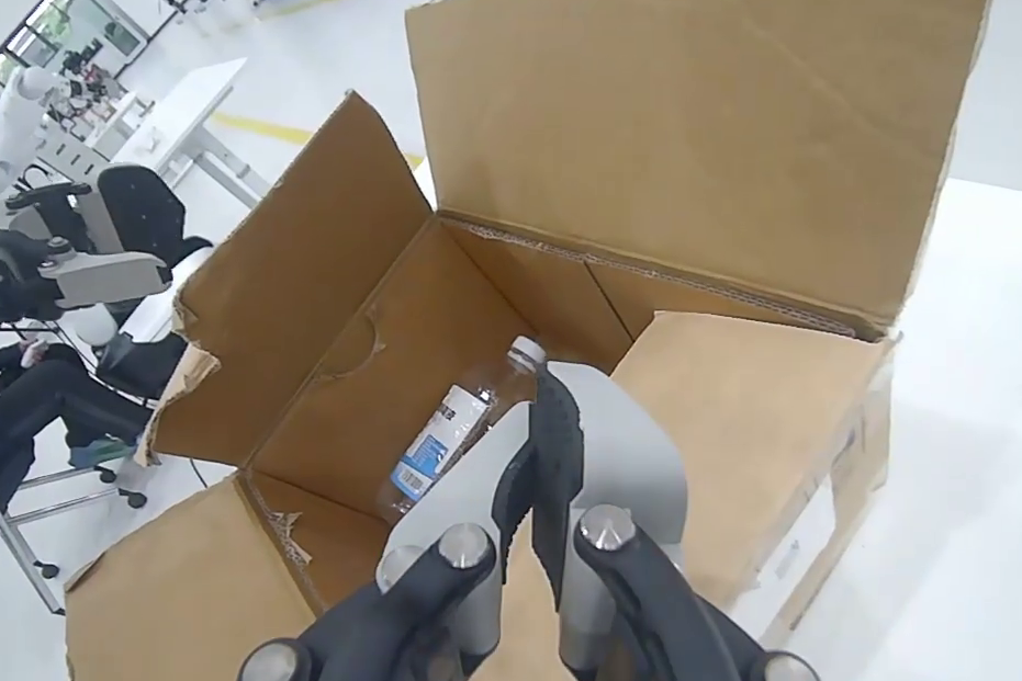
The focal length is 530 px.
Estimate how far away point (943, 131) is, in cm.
14.4
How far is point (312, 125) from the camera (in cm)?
283.7
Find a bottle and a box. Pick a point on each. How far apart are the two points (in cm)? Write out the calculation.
Bottle: pixel (486, 392), depth ≈ 42.9 cm
Box: pixel (686, 159), depth ≈ 21.3 cm
Offset in the image plane ≈ 14.1 cm
Depth offset = 42.9 − 21.3 = 21.6 cm
Total distance = √(offset in the image plane² + depth offset²) = √(14.1² + 21.6²) = 25.8 cm
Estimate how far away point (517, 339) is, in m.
0.45
